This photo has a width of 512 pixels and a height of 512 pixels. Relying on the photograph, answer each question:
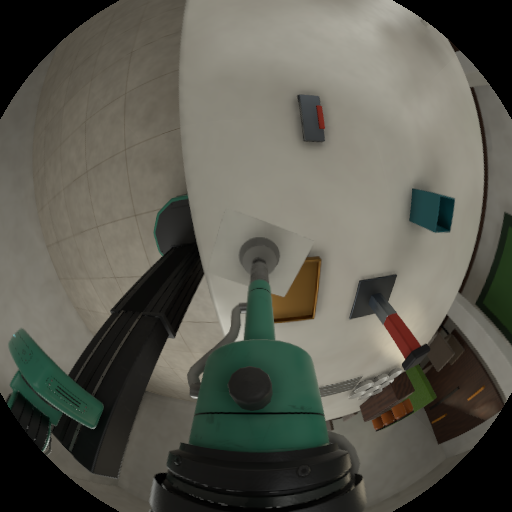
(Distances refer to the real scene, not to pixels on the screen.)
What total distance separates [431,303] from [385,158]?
0.66m

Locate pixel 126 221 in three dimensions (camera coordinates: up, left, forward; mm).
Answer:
(310, 1164, 1251)

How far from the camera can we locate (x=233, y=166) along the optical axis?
0.29 m

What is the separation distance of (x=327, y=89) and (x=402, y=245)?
42.1 centimetres

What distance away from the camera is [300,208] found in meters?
0.33

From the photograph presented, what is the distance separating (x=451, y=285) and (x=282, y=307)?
0.83 metres

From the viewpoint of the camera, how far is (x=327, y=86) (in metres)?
0.21

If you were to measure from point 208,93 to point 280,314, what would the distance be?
1.766 ft

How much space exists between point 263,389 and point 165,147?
146.5cm

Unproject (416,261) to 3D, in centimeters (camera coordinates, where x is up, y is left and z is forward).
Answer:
(-1.7, -49.2, 37.6)

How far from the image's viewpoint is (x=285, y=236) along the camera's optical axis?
0.589 feet

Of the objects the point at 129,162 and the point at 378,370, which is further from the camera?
the point at 129,162

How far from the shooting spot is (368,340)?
517mm

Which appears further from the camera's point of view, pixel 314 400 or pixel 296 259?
pixel 296 259

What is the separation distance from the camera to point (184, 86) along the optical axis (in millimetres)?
214

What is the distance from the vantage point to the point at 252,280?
0.448 feet

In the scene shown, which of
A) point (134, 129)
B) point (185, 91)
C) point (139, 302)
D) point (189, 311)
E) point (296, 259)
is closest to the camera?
point (296, 259)

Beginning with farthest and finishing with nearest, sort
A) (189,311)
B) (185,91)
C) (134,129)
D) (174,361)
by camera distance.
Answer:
1. (174,361)
2. (189,311)
3. (134,129)
4. (185,91)

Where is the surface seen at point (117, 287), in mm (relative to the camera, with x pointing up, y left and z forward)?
(-367, 1612, 1565)

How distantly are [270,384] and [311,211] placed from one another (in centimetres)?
33.5

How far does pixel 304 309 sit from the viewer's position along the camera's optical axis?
43.1 centimetres

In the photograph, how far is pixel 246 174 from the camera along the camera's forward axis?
0.30 m

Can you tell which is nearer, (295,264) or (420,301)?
(295,264)
